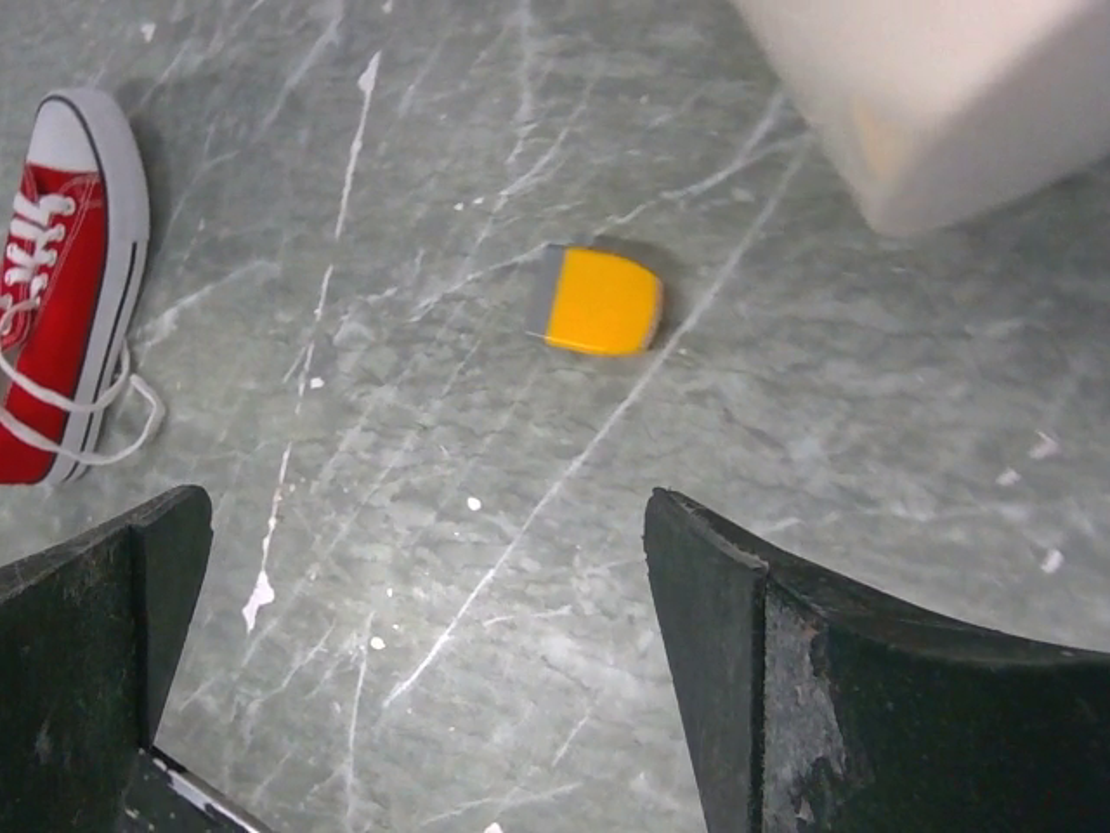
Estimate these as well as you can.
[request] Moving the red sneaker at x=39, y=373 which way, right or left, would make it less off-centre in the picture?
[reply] right
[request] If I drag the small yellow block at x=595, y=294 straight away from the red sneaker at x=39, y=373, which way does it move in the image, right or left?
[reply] right
